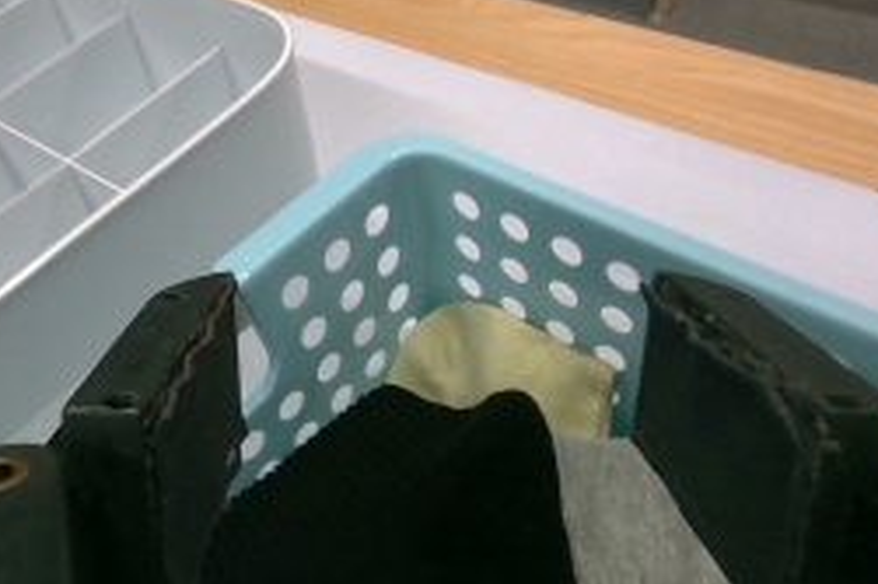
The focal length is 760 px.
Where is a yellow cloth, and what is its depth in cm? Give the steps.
Location: (512, 361)
Endpoints: (402, 340), (614, 388)
Span in pixels = sqrt((614 - 402)**2 + (388 - 340)**2) = 217 px
Actual span ~ 6.4 cm
Depth = focal length * actual span / span in pixels = 760 * 6.4 / 217 = 22.4 cm
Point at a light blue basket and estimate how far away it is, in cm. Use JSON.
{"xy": [459, 236], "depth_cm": 20.8}
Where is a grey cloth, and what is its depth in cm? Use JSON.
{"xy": [634, 557], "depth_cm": 16.7}
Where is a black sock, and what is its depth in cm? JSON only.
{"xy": [390, 543], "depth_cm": 16.1}
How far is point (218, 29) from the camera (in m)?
0.289
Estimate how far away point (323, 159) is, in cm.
33.1
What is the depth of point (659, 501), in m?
0.170
